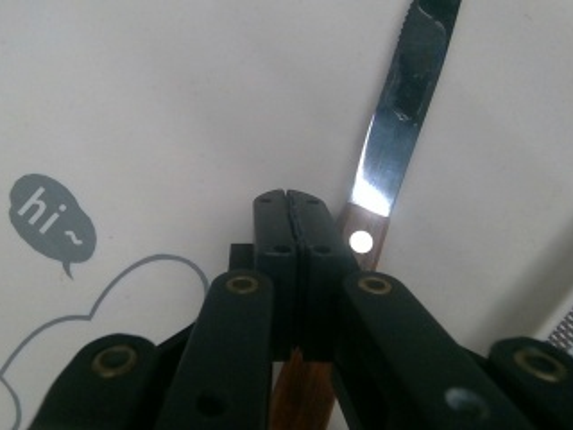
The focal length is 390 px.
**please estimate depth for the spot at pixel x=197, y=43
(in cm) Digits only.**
12.2

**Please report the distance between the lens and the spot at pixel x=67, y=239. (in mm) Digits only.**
107

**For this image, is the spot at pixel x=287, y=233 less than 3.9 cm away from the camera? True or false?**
false

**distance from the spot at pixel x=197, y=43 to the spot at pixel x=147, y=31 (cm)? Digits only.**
1.7

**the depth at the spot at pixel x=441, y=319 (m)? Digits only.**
0.111

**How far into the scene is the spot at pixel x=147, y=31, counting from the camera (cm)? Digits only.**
12.2

